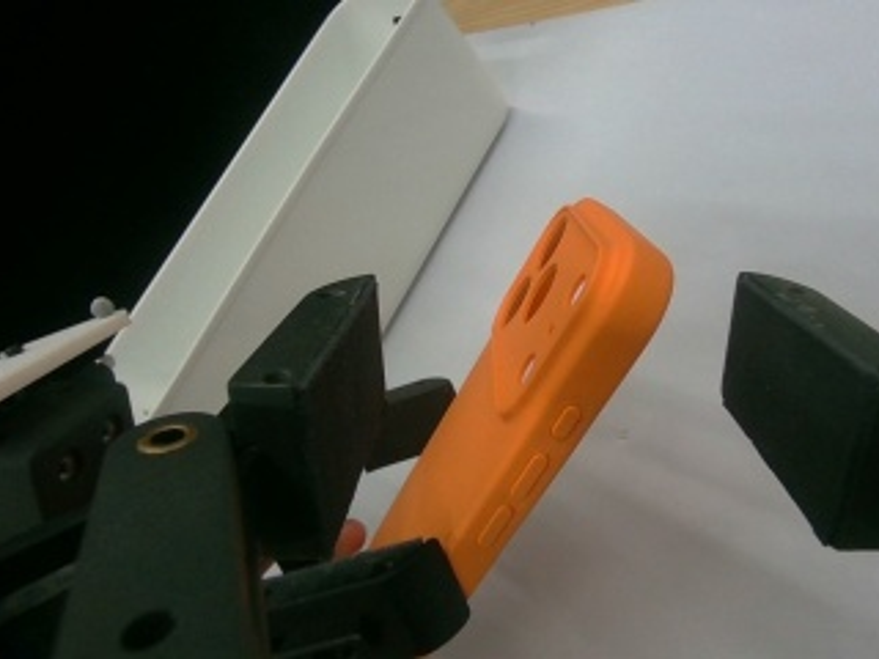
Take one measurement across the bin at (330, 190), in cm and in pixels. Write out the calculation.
Physical size ≈ 13.5 cm
Edge pixels: (225, 169), (409, 290)
Apparent size = sqrt((409 - 225)^2 + (290 - 169)^2) = 220 px
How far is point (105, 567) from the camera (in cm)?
5.5
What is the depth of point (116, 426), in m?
0.169
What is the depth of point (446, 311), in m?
0.332
